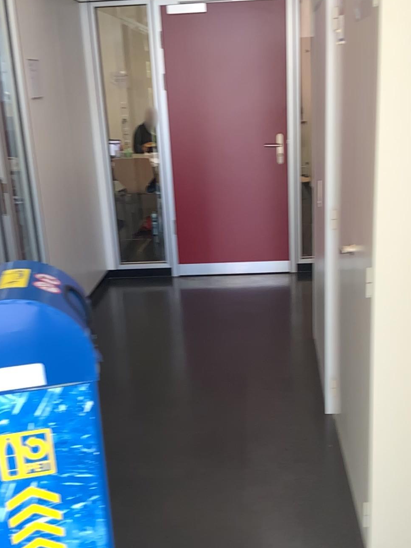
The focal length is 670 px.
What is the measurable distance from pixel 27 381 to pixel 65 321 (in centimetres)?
17

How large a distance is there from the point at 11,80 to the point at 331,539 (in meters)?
2.82

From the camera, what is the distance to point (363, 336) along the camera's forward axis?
2.03 meters

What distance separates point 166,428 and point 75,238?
2162 mm

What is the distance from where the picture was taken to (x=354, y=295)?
2266 mm

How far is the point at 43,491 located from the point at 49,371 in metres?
0.33

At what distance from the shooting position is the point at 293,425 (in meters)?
3.10

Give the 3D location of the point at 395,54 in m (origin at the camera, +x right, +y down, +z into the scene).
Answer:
(0.50, -0.58, 1.77)

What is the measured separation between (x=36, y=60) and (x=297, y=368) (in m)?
2.37

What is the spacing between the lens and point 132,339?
422 cm

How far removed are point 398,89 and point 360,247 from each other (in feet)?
1.63

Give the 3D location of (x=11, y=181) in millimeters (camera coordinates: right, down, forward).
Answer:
(-1048, -500, 3688)

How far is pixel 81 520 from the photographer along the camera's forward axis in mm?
1754

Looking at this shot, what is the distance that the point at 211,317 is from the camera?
14.9 feet

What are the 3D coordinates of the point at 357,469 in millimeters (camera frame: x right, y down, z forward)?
(524, 677, 2302)

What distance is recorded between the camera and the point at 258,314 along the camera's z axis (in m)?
4.55

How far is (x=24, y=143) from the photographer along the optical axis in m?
3.84

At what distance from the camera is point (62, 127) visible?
4.67m
